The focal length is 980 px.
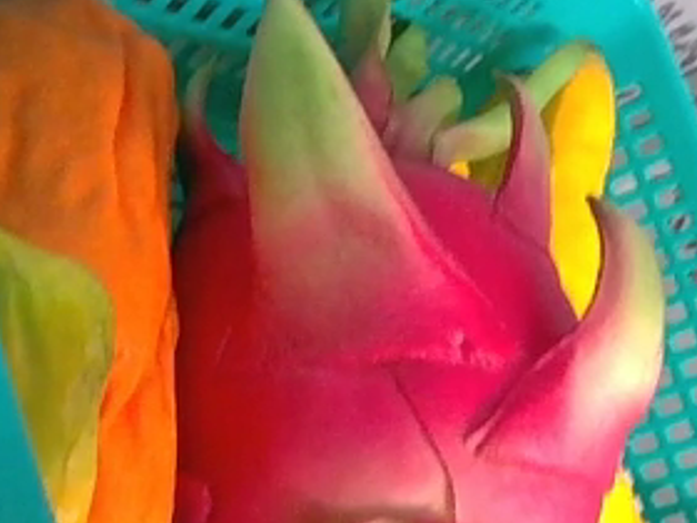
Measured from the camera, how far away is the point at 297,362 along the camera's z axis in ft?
0.606

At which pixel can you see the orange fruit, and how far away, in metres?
(73, 160), 0.173 metres

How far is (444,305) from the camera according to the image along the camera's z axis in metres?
0.182

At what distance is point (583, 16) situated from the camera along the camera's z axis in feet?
1.185

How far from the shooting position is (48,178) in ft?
0.555

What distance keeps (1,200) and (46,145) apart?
1.3 centimetres

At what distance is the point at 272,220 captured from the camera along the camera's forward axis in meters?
0.184

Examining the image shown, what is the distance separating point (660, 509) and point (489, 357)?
0.234 metres

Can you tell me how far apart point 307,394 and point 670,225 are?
0.786 ft

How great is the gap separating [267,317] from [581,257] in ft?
0.401

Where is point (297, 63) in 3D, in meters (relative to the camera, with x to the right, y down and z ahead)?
(-0.009, -0.036, 0.184)

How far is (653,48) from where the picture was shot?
0.373 m

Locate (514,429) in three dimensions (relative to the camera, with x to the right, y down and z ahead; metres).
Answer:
(0.032, 0.032, 0.184)

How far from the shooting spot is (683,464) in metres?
0.378

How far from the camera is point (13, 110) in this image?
6.88 inches
